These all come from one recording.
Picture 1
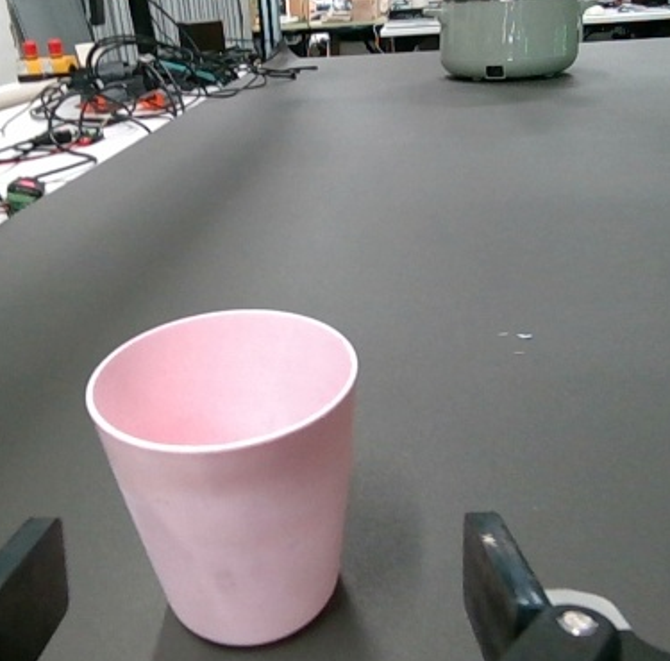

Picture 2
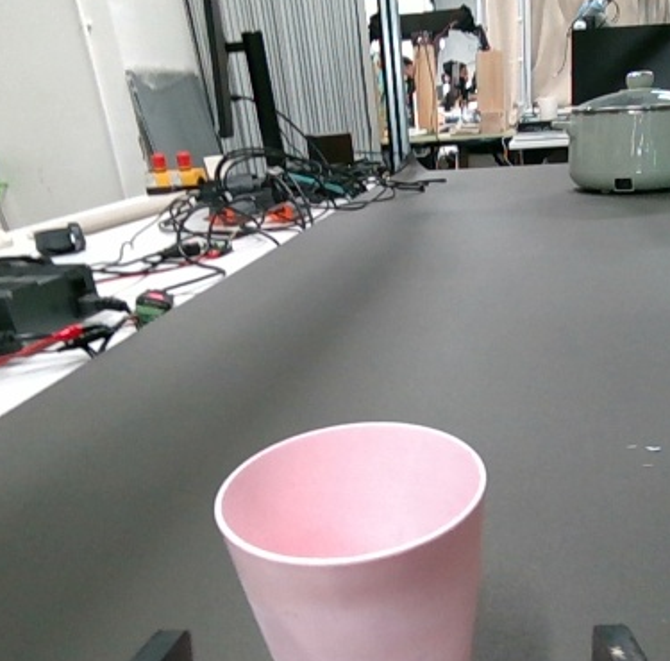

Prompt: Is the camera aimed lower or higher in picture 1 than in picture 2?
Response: lower

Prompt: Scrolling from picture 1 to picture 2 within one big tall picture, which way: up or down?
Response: up

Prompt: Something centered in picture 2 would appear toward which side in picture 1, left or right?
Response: left

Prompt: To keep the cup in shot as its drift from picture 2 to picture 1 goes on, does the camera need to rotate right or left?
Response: left

